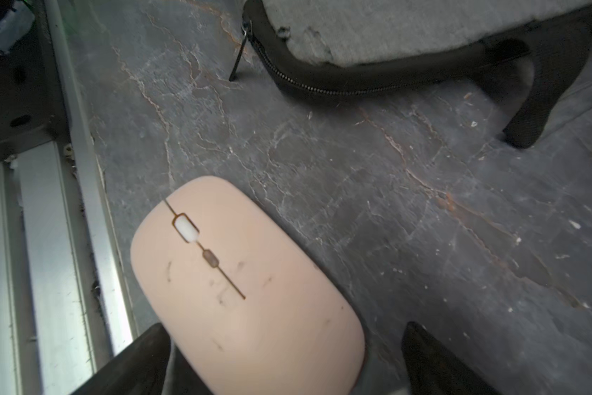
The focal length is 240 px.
> Give the distance from the end effector fingertips to the black strap seen at 558,46.
Roughly 18.4 cm.
